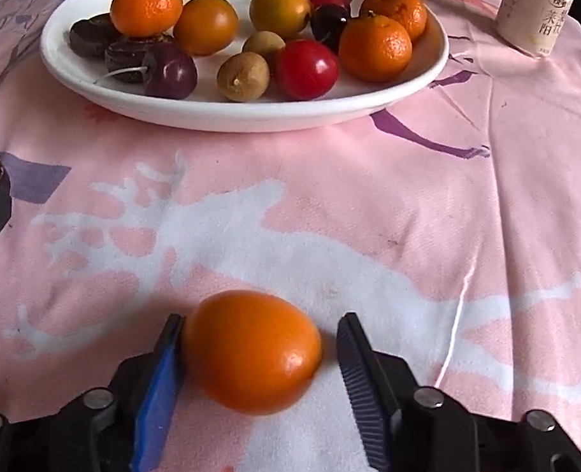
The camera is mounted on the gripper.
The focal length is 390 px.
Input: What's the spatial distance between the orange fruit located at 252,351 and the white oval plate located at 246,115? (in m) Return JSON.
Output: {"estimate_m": 0.088}
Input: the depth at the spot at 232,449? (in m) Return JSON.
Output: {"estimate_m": 0.106}
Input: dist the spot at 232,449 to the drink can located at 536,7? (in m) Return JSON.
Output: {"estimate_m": 0.388}
